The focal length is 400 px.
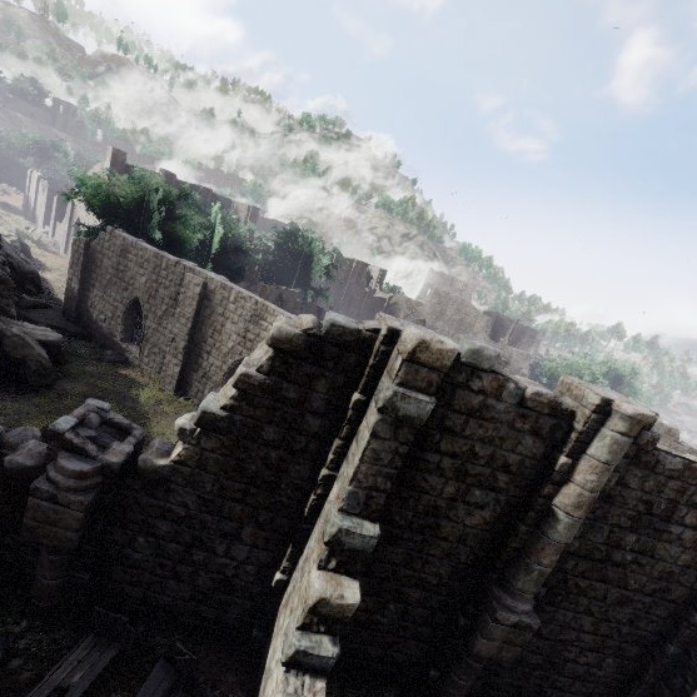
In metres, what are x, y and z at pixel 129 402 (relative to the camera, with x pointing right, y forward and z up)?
(-10.20, 18.25, -2.54)

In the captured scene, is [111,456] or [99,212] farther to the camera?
[99,212]

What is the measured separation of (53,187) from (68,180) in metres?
6.01

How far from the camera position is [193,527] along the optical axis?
8.10m

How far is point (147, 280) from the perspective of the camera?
853 inches

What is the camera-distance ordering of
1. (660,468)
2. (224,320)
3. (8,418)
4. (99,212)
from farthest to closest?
(99,212) → (224,320) → (8,418) → (660,468)

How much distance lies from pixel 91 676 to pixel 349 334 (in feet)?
25.7

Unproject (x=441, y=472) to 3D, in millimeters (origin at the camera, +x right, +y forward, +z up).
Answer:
(1889, 8114, -2549)

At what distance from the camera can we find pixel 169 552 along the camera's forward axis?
8.22m

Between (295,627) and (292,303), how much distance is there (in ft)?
130

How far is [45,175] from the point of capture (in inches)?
2278

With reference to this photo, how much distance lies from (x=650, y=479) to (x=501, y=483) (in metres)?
3.11

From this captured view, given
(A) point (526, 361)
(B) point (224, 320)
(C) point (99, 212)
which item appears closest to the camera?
(B) point (224, 320)

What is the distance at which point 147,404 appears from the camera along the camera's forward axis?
61.0 ft

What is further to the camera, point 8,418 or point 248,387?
point 8,418

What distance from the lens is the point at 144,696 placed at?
6.94 m

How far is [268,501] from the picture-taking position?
26.4 ft

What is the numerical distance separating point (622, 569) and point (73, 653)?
11.5 meters

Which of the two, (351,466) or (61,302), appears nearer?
(351,466)

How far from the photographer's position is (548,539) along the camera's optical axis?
314 inches

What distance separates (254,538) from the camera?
825 centimetres

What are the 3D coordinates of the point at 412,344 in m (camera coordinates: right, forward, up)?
(0.99, 6.26, 0.04)

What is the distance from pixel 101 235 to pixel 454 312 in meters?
61.4
